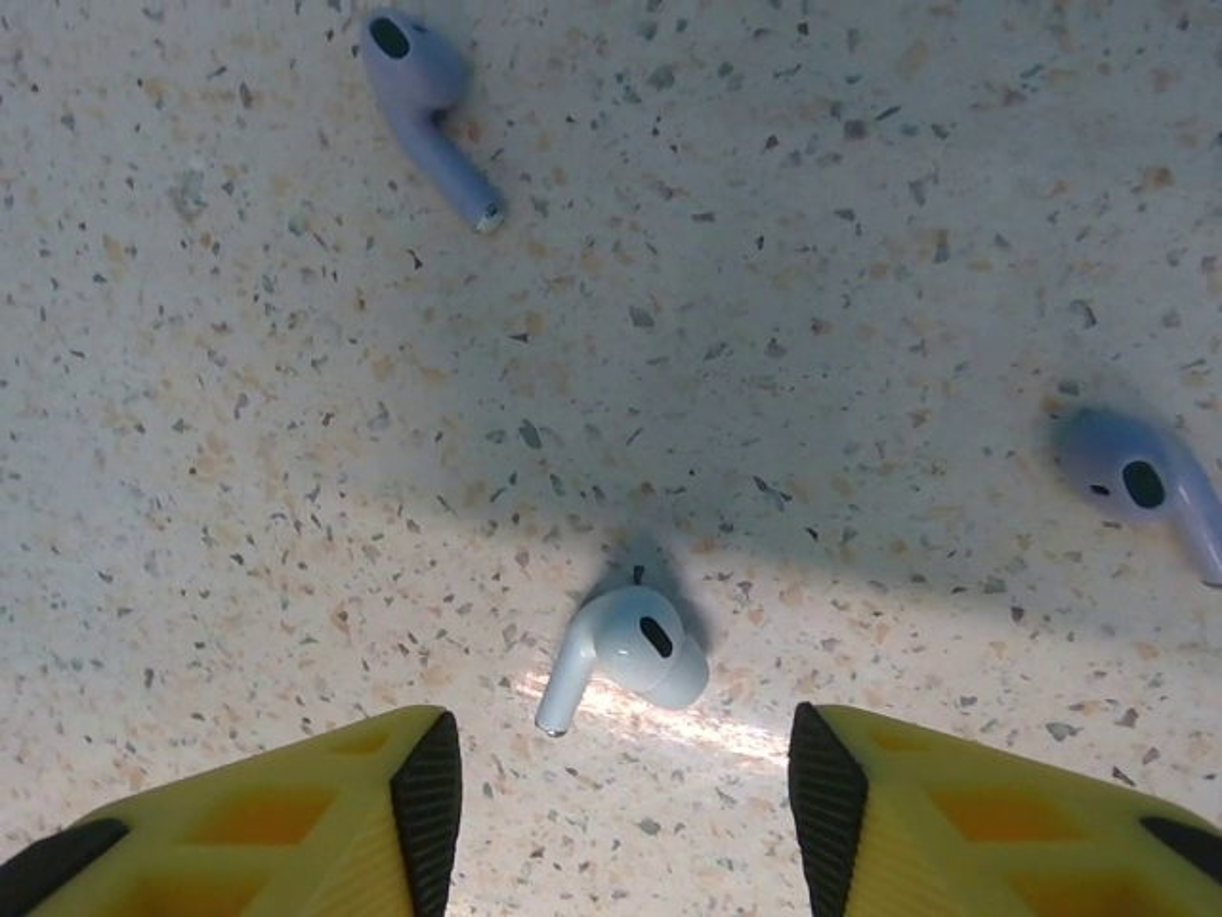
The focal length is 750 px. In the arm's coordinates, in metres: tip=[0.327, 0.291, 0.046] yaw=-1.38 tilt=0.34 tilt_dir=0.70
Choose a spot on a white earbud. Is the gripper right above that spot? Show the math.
White earbud: at (631, 631)
Where the gripper would land: (651, 662)
Offset right in the image ≈ -0.003 m
Offset up in the image ≈ 0.006 m
Image right, in the arm's axes = (cos(yaw), sin(yaw)) = (cos(-1.38), sin(-1.38)) = (0.190, -0.982)
Image up, in the arm's axes = (-sin(yaw), cos(yaw)) = (0.982, 0.190)
Move = offset right × image right + offset up × image up = -0.003 × (0.190, -0.982) + 0.006 × (0.982, 0.190) = (0.005, 0.004) m
New position = tip + move = (0.327, 0.291) + (0.005, 0.004) = (0.332, 0.295) m
Distance to move = √(0.005² + 0.004²) = 0.006 m
Lined up (within 0.02 m)? 0.006 < 0.02, so yes
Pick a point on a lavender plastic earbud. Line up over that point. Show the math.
Lavender plastic earbud: at (417, 75)
Where the gripper would land: (651, 662)
Offset right in the image ≈ -0.032 m
Offset up in the image ≈ 0.088 m
Image right, in the arm's axes = (cos(yaw), sin(yaw)) = (cos(-1.38), sin(-1.38)) = (0.190, -0.982)
Image up, in the arm's axes = (-sin(yaw), cos(yaw)) = (0.982, 0.190)
Move = offset right × image right + offset up × image up = -0.032 × (0.190, -0.982) + 0.088 × (0.982, 0.190) = (0.080, 0.048) m
New position = tip + move = (0.327, 0.291) + (0.080, 0.048) = (0.407, 0.339) m
Distance to move = √(0.080² + 0.048²) = 0.093 m
Lined up already (within 0.02 m)? 0.093 ≥ 0.02, so no
